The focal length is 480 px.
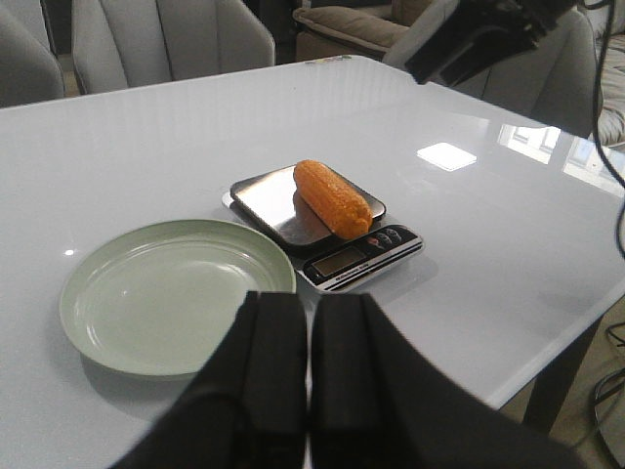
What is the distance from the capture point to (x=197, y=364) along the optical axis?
0.380 meters

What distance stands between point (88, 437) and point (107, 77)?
0.922 metres

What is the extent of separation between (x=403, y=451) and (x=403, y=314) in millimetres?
404

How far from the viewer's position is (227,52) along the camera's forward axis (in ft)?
4.049

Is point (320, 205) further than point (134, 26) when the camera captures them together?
No

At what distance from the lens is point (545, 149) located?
2.601 ft

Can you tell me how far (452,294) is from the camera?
0.483 metres

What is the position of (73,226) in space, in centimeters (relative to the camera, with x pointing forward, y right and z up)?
(53.8, -26.7, -1.5)

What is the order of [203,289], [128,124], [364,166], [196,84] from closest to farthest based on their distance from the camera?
1. [203,289]
2. [364,166]
3. [128,124]
4. [196,84]

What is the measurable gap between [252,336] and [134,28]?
1208 mm

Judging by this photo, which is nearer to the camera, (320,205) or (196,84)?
(320,205)

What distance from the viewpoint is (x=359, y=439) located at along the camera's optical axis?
7.3cm

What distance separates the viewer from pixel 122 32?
111.4 cm

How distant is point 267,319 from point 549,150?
0.806 m

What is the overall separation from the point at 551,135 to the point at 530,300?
0.469 meters

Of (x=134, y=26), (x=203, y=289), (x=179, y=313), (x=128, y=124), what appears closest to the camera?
(x=179, y=313)

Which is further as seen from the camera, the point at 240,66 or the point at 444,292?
the point at 240,66

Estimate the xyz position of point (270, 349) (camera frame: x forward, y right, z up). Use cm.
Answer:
(8.9, -0.8, -2.5)

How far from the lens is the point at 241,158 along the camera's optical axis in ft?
2.290

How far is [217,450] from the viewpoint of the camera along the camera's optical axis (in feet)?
0.200

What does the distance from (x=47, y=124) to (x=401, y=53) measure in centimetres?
76.2

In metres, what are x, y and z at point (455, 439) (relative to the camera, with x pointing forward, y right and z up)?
(0.061, 0.018, -0.029)

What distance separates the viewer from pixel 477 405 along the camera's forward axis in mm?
69
